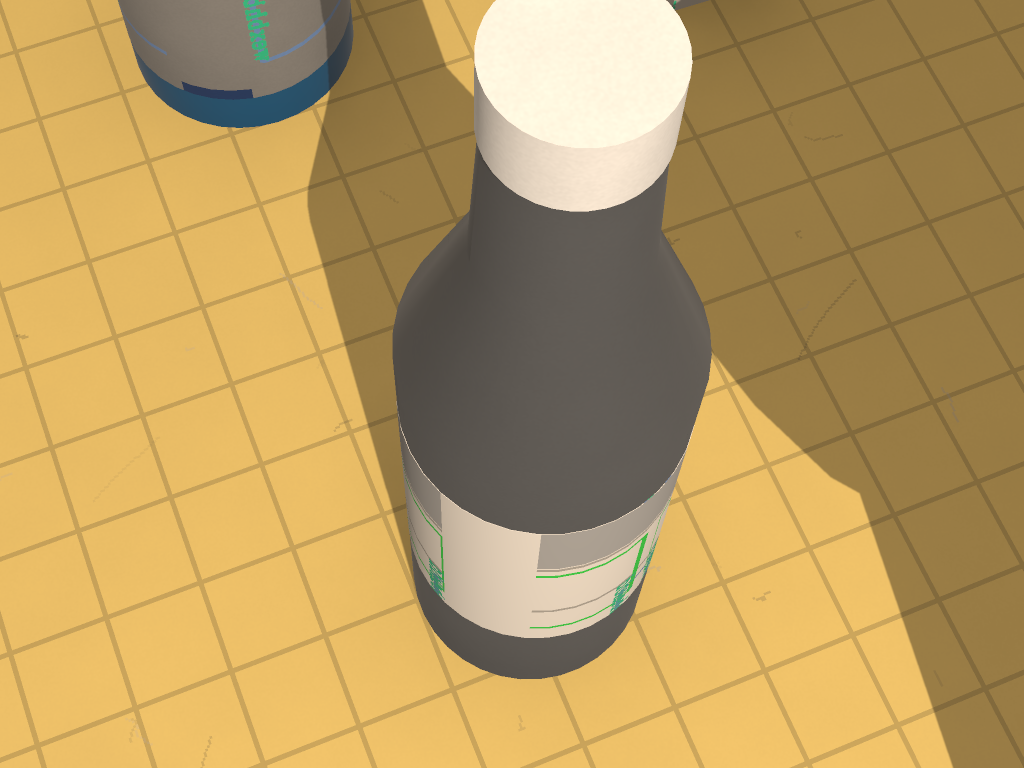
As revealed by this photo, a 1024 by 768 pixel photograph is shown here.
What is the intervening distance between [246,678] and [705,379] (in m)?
0.17

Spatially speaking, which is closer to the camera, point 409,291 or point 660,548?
point 409,291

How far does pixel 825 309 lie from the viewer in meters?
0.48

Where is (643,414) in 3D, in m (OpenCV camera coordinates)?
(0.023, 0.005, 0.297)

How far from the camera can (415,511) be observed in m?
0.36

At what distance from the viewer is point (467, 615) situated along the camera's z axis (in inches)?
15.48

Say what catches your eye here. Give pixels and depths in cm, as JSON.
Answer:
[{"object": "bottle", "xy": [552, 342], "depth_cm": 27.7}]

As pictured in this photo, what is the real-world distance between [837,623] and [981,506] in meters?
0.05

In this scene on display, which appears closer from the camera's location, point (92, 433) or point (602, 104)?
point (602, 104)

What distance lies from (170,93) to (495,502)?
0.23m

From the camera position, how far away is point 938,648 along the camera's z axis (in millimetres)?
437

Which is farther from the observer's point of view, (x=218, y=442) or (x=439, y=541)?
(x=218, y=442)

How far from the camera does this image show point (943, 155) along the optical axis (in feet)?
1.63

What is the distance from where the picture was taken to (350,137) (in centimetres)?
49.5

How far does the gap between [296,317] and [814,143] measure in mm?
160

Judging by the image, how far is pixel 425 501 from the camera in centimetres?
34.5

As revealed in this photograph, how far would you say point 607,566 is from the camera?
0.36 m

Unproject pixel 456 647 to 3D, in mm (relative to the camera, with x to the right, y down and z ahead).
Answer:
(-14, 67, 427)
